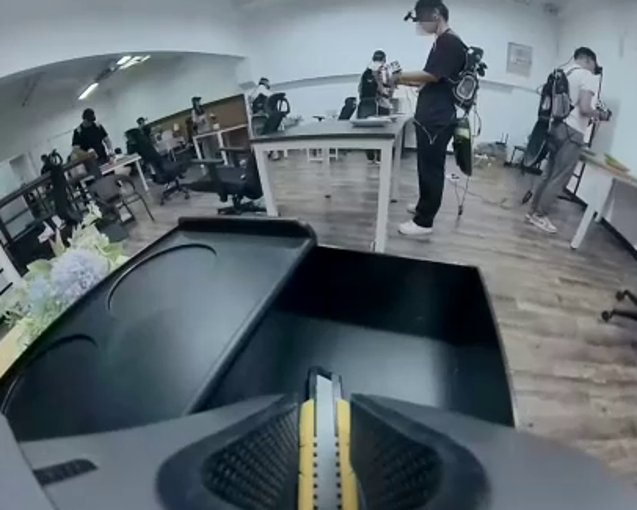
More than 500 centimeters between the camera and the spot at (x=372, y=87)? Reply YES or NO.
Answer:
NO.
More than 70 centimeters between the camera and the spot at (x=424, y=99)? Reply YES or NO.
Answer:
YES.
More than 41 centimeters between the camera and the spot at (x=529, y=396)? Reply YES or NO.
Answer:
YES.
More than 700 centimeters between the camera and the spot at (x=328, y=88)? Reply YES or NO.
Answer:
NO.
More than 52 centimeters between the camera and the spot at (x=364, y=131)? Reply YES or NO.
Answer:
YES.
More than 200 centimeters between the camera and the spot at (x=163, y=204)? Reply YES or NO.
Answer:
YES.
